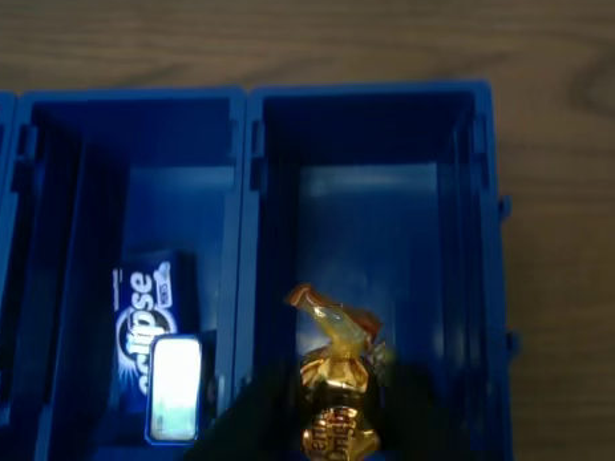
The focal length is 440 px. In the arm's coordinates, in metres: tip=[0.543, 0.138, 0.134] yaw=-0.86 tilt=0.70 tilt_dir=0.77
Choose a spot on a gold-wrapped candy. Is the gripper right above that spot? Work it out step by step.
Gold-wrapped candy: pixel (336, 380)
Where the gripper would land: (341, 359)
Offset right in the image ≈ -0.001 m
Offset up in the image ≈ -0.002 m
Image right, in the arm's axes = (cos(yaw), sin(yaw)) = (cos(-0.86), sin(-0.86)) = (0.652, -0.758)
Image up, in the arm's axes = (-sin(yaw), cos(yaw)) = (0.758, 0.652)
Move = offset right × image right + offset up × image up = -0.001 × (0.652, -0.758) + (-0.002) × (0.758, 0.652) = (-0.002, -0.001) m
Goal = tip + move = (0.543, 0.138) + (-0.002, -0.001) = (0.541, 0.137) m
Length of the move = √((-0.002)² + (-0.001)²) = 0.002 m
Lined up (within 0.02 m)? 0.002 < 0.02, so yes
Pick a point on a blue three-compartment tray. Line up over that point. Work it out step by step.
Blue three-compartment tray: pixel (489, 182)
Where the gripper would land: (341, 359)
Offset right in the image ≈ 0.053 m
Offset up in the image ≈ 0.064 m
Image right, in the arm's axes = (cos(yaw), sin(yaw)) = (cos(-0.86), sin(-0.86)) = (0.652, -0.758)
Image up, in the arm's axes = (-sin(yaw), cos(yaw)) = (0.758, 0.652)
Move = offset right × image right + offset up × image up = 0.053 × (0.652, -0.758) + 0.064 × (0.758, 0.652) = (0.083, 0.002) m
Goal = tip + move = (0.543, 0.138) + (0.083, 0.002) = (0.626, 0.140) m
Length of the move = √(0.083² + 0.002²) = 0.083 m
Lined up before the move (within 0.02 m)? 0.083 ≥ 0.02, so no
